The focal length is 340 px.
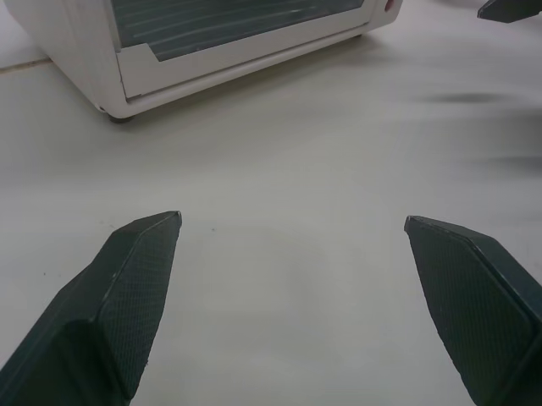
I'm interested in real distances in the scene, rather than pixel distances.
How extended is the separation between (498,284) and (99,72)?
20.4cm

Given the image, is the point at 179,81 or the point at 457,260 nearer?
the point at 457,260

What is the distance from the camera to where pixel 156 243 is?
0.267 ft

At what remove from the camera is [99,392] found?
63 mm

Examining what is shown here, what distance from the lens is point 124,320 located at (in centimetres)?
6.4

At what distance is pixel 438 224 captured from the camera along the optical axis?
0.288ft

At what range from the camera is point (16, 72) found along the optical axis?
25.8 centimetres

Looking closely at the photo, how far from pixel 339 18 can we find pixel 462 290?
0.267 m

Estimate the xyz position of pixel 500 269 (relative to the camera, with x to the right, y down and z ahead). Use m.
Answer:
(0.046, 0.013, 0.066)

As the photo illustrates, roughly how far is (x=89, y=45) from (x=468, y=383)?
0.209m

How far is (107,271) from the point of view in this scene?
64 mm

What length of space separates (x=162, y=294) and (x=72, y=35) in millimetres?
160

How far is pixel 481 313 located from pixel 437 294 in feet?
0.052

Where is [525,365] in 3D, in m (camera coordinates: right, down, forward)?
(0.045, 0.028, 0.058)

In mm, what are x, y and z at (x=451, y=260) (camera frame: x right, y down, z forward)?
(42, 13, 78)

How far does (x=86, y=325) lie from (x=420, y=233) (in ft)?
0.275

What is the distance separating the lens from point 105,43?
0.174m

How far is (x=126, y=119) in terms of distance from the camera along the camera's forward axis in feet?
0.765

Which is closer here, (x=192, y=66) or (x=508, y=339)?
(x=508, y=339)

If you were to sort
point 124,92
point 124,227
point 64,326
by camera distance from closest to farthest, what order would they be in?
point 64,326 < point 124,227 < point 124,92

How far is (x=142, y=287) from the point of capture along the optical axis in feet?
0.238

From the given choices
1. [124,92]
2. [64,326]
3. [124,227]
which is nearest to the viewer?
[64,326]

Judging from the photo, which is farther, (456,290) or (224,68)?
(224,68)
